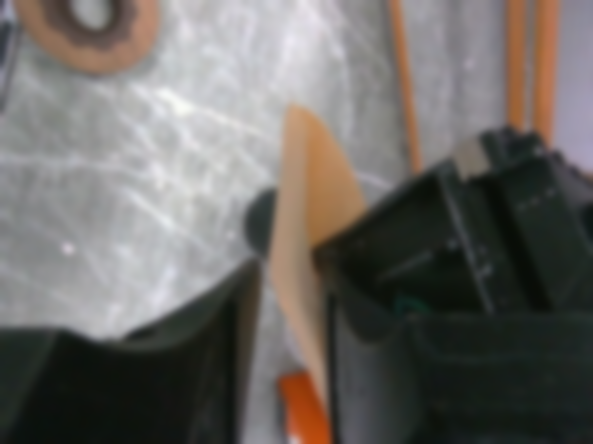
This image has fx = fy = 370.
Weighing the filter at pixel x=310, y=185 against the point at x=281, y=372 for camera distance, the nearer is the filter at pixel x=310, y=185.
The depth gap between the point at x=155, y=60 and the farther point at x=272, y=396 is 19 centimetres.
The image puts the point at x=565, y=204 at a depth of 7 centimetres.
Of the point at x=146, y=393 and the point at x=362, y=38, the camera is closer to the point at x=146, y=393.
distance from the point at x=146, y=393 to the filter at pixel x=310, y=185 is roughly 11 centimetres
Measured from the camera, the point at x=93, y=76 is 31 centimetres away.
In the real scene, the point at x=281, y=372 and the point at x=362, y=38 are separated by 44 centimetres, point to point.
